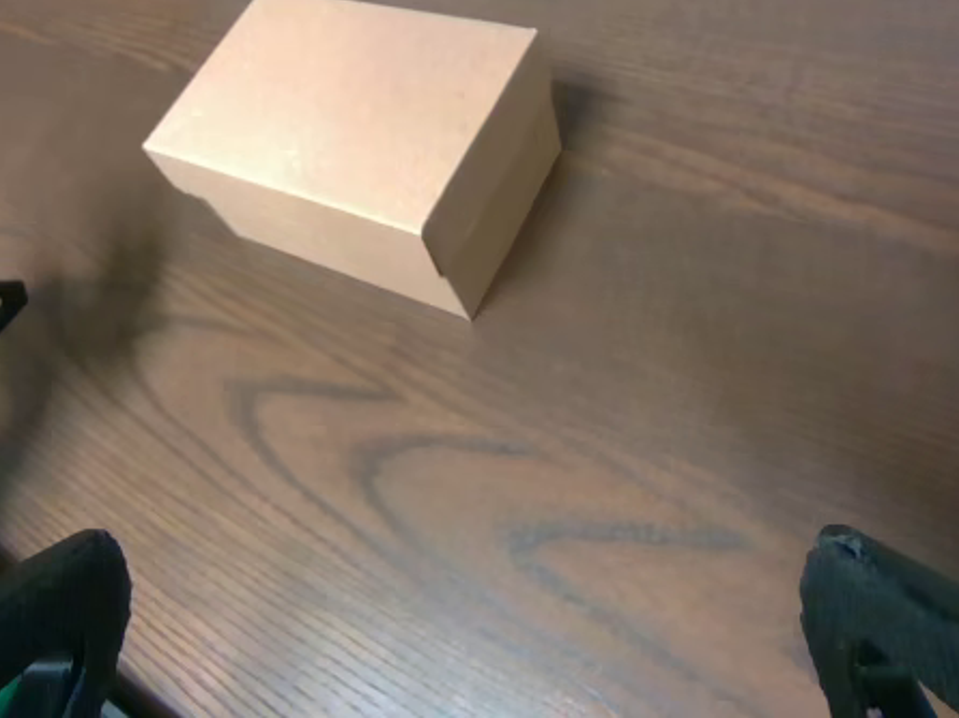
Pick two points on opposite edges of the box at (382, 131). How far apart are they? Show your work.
Actual span ≈ 21.2 cm
Opposite edges: (203, 66), (538, 188)
Apparent span = √((538 − 203)² + (188 − 66)²) = 357 px
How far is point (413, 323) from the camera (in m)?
0.422
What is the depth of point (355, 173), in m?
0.349
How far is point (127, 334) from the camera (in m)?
0.477
